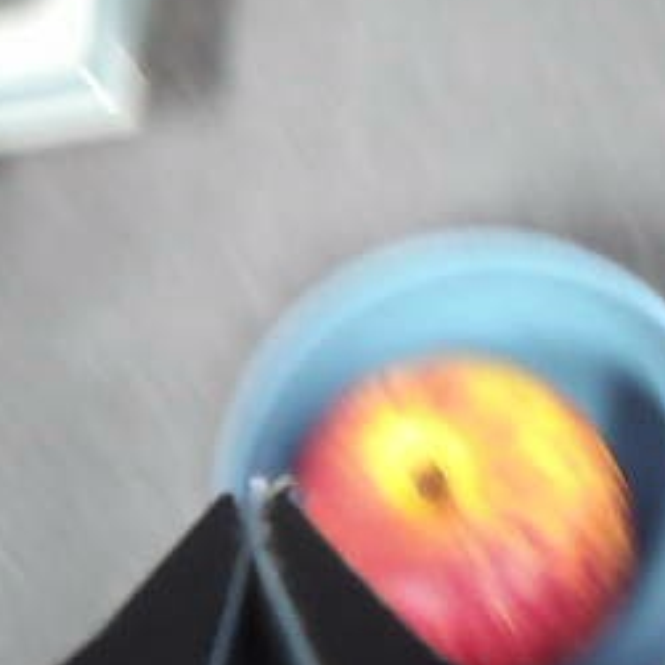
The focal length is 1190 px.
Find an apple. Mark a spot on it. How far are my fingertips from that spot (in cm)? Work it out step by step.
Where the fingertips would meet: pixel (256, 523), depth ≈ 13.4 cm
Apple: pixel (475, 496), depth ≈ 25.3 cm
Ahead = object depth - fingertip depth = 25.3 - 13.4 = 11.9 cm
Right of the fingertips ≈ 4.6 cm
Down from the fingertips ≈ 1.7 cm
Straight-line distance = sqrt(ahead^2 + right^2 + down^2) = sqrt(11.9^2 + 4.6^2 + 1.7^2) = 12.9 cm
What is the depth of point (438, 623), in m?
0.248
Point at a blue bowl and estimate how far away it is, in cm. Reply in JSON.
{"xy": [539, 303], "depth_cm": 29.1}
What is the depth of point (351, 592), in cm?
10.4
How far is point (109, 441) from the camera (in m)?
0.376
